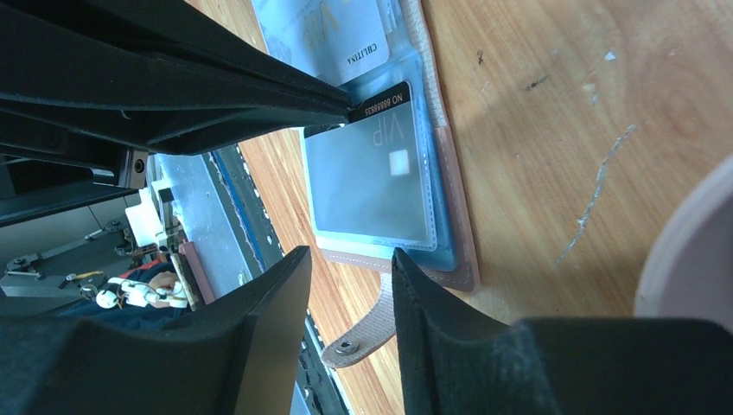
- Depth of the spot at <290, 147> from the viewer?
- 9.0 in
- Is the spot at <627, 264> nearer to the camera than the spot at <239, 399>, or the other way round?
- The spot at <239, 399>
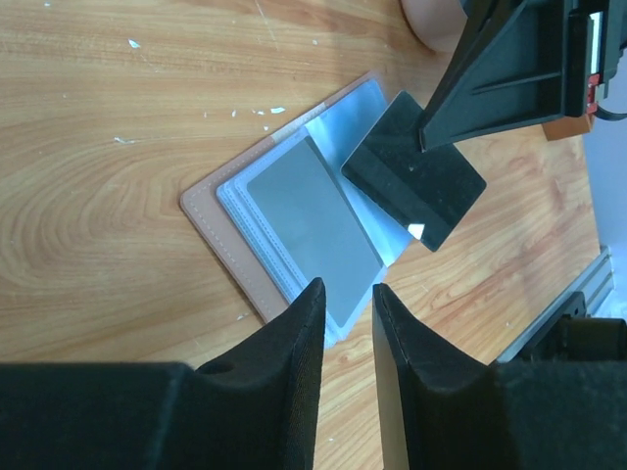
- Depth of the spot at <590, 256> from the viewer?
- 22.9 in
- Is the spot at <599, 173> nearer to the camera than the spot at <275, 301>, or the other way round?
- The spot at <275, 301>
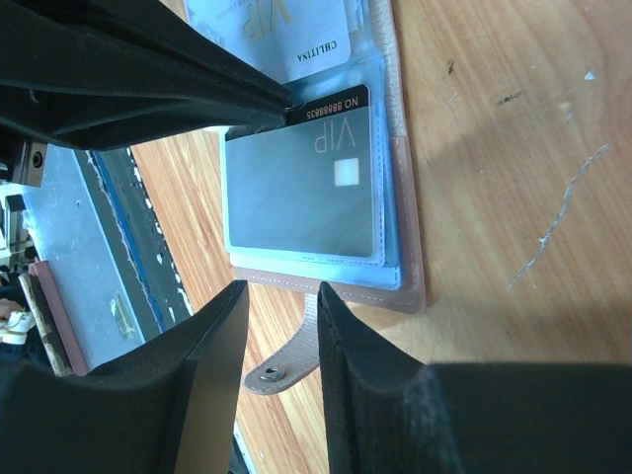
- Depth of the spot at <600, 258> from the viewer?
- 4.1 in
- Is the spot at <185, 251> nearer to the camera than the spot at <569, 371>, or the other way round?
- The spot at <569, 371>
